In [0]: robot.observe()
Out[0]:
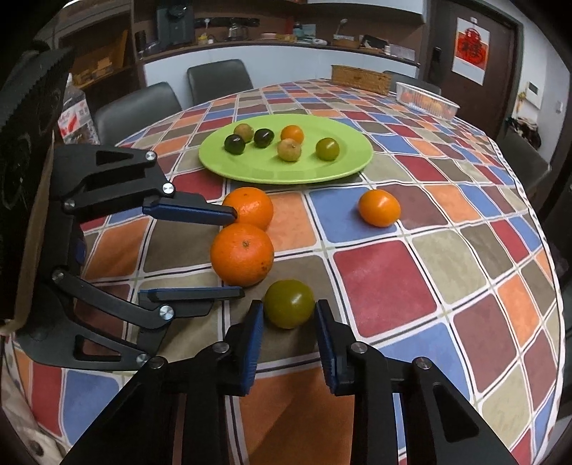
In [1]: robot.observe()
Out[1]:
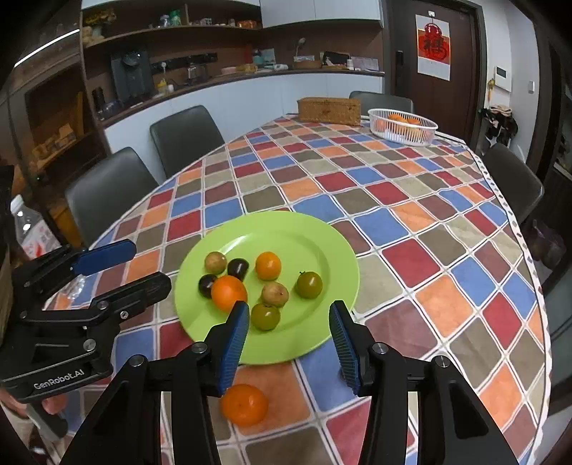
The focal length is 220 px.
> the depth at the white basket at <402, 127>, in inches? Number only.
21.4
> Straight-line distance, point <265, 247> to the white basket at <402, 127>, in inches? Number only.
23.0
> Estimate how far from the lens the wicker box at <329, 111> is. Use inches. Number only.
29.2
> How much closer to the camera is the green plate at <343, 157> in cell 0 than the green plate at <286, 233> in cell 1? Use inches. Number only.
2.7
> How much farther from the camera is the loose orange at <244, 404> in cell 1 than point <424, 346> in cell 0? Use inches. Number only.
1.0
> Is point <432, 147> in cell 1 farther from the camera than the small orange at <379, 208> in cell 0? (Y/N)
Y.
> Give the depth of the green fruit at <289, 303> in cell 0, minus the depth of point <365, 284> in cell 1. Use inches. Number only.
-5.3
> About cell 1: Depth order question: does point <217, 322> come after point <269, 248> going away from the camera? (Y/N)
N.
